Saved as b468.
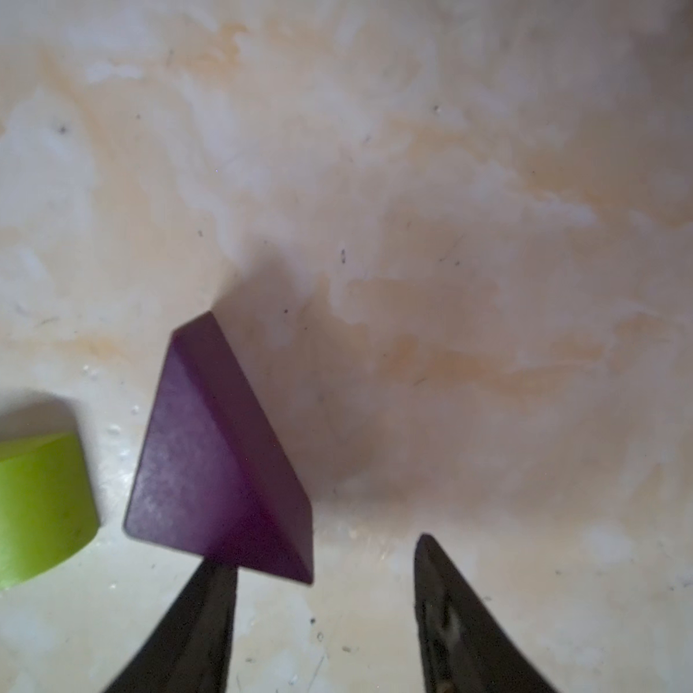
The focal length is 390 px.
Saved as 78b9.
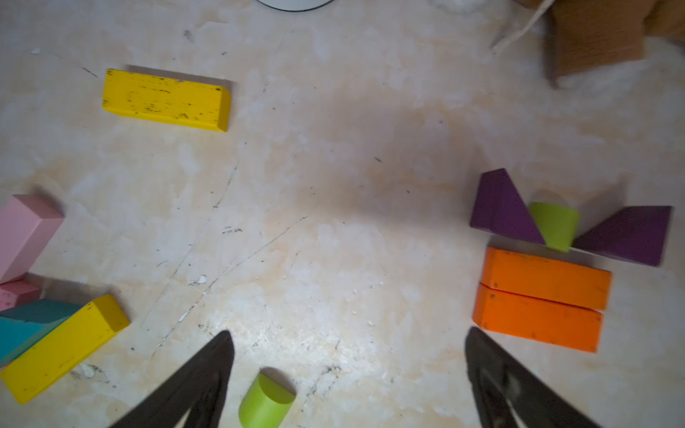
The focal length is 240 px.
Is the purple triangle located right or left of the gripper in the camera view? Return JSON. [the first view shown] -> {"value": "left"}
